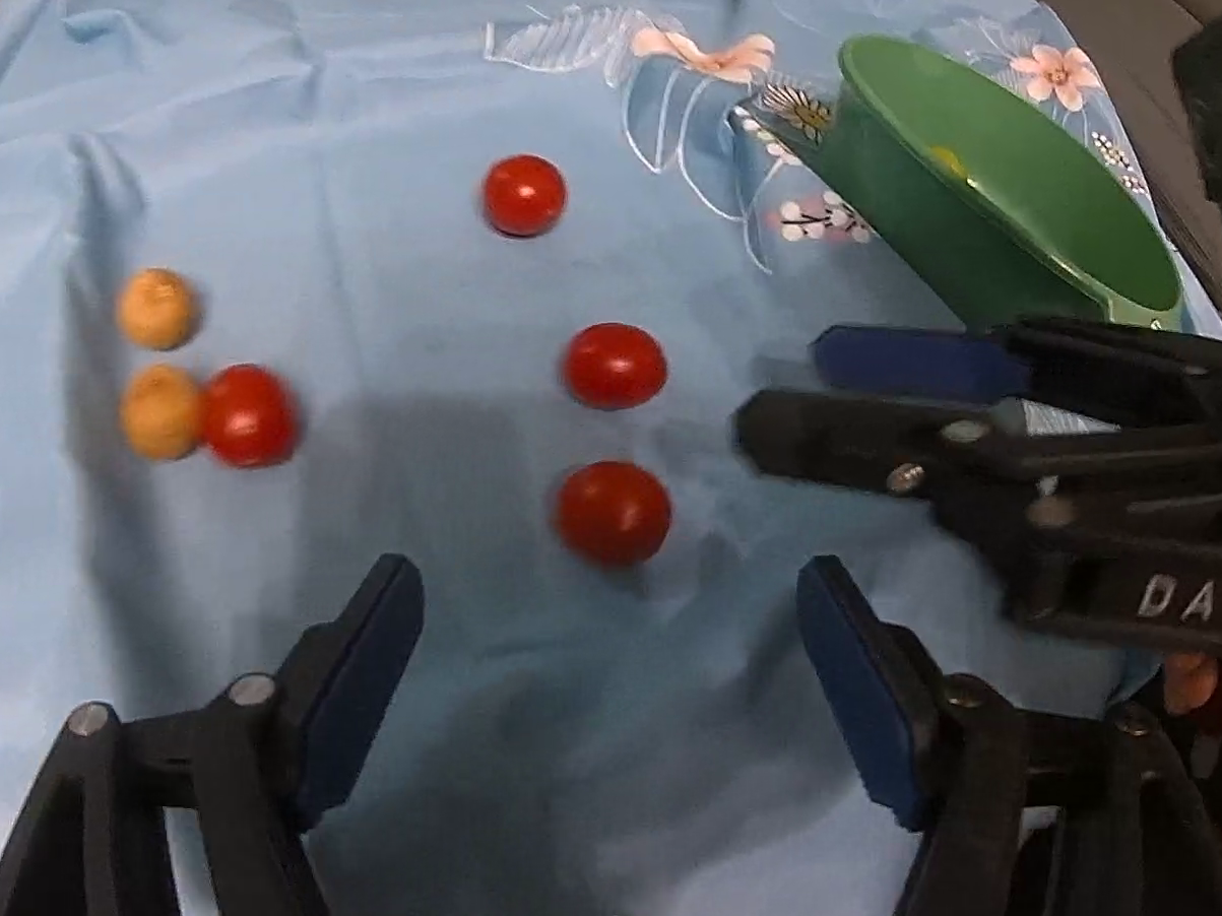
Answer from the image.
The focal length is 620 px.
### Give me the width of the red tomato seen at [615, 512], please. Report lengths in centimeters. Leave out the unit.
2.8

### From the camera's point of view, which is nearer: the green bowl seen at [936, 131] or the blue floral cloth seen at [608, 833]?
blue floral cloth

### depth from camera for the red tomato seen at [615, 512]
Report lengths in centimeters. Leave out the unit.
14.9

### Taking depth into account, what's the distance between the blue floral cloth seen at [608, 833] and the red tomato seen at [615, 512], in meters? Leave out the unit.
0.077

